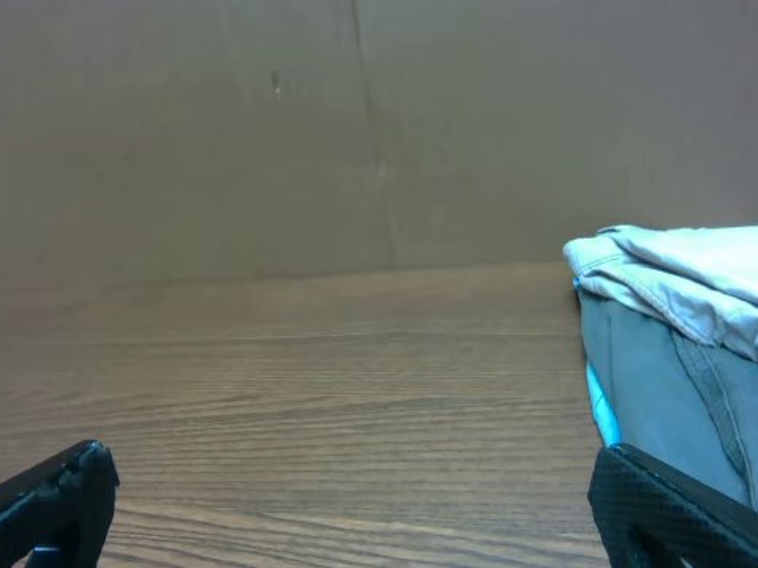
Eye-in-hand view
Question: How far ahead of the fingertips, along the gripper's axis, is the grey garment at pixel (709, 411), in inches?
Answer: 6.0 in

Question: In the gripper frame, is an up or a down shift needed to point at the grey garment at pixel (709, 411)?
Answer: down

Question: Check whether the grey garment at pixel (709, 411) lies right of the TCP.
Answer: yes

